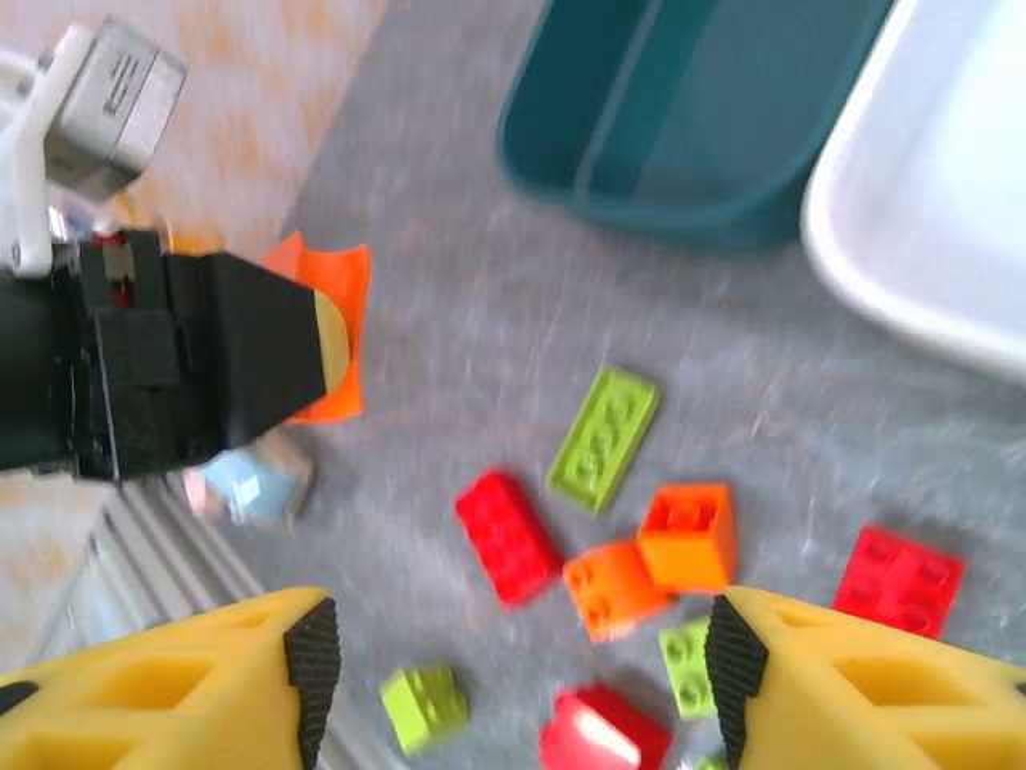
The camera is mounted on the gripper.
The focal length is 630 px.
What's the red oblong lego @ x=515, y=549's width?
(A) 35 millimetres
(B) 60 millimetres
A
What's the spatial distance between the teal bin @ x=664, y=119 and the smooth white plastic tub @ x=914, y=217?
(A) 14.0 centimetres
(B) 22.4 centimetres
A
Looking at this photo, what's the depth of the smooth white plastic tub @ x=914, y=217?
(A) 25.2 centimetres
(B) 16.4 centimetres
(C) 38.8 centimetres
A
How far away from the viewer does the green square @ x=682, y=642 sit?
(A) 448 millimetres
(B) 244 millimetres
B
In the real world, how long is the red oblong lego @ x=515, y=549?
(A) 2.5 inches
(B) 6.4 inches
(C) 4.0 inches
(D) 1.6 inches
A
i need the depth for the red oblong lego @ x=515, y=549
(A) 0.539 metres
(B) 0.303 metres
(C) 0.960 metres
B
